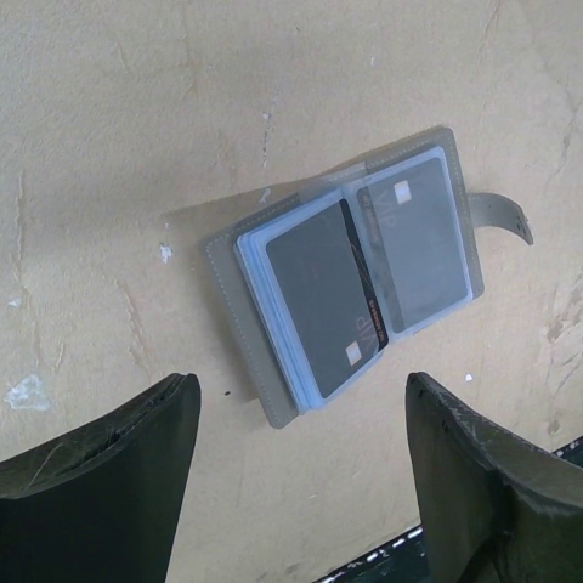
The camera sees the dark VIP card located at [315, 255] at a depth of 24.3 cm.
